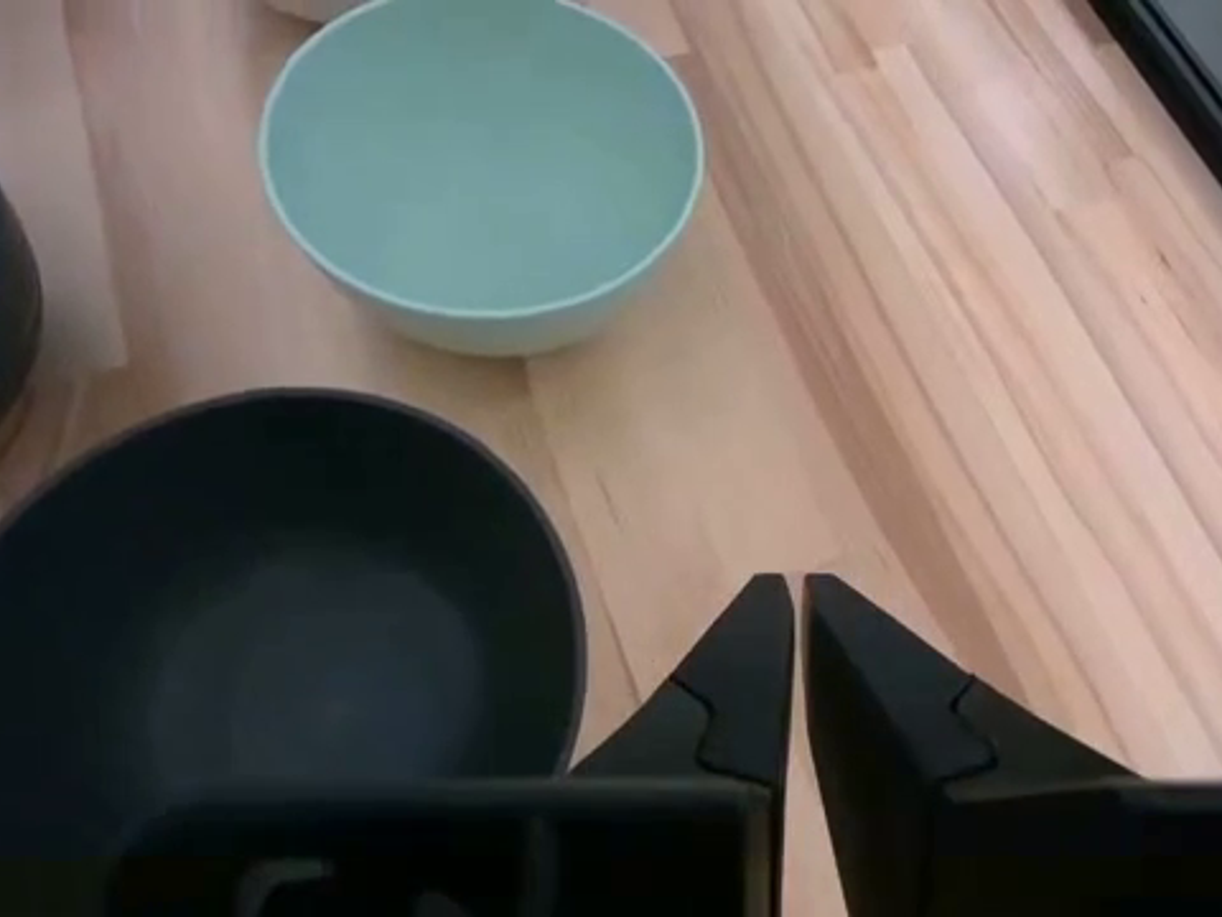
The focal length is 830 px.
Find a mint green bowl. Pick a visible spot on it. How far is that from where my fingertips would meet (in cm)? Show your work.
Where the fingertips would meet: pixel (807, 605), depth: about 10.9 cm
Mint green bowl: pixel (482, 143), depth: about 34.7 cm
Ahead = object depth - fingertip depth = 34.7 - 10.9 = 23.8 cm
Right of the fingertips: about -11.4 cm
Down from the fingertips: about -15.4 cm
Straight-line distance = sqrt(ahead^2 + right^2 + down^2) = sqrt(23.8^2 + (-11.4)^2 + (-15.4)^2) = 30.6 cm
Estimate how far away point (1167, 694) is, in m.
0.33
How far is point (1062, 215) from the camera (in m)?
0.42
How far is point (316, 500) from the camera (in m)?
0.25
